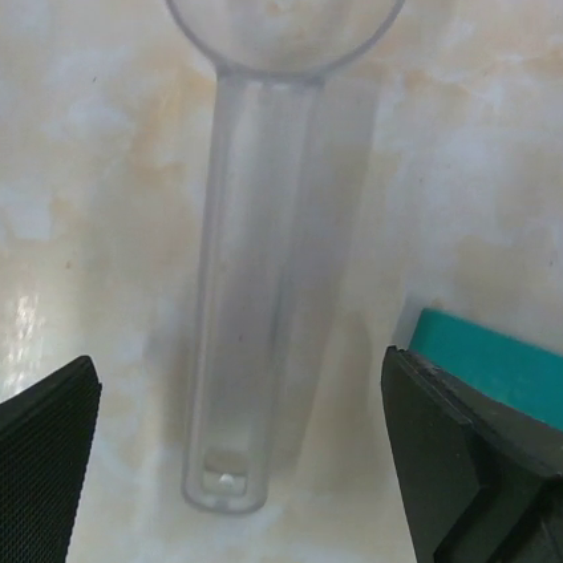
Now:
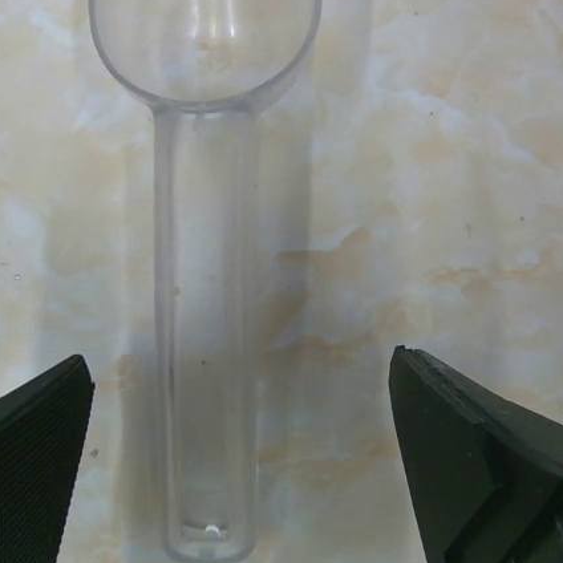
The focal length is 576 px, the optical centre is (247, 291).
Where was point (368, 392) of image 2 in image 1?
out of view
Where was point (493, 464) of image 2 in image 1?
on the gripper
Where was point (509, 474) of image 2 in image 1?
on the gripper
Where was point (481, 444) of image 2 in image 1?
on the gripper
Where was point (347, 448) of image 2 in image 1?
out of view
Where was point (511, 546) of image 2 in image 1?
on the gripper
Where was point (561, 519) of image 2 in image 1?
on the gripper
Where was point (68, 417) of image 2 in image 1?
on the gripper
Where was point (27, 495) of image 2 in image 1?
on the gripper
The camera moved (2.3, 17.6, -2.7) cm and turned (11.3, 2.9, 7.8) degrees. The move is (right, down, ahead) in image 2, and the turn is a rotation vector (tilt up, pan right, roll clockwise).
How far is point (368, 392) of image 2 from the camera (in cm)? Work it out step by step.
Match in image 1: out of view, so can't triangulate
Estimated depth ≈ 16.6 cm
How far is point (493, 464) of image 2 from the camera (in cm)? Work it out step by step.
Match in image 1: it moves with the camera, so can't triangulate
Estimated depth ≈ 9.0 cm
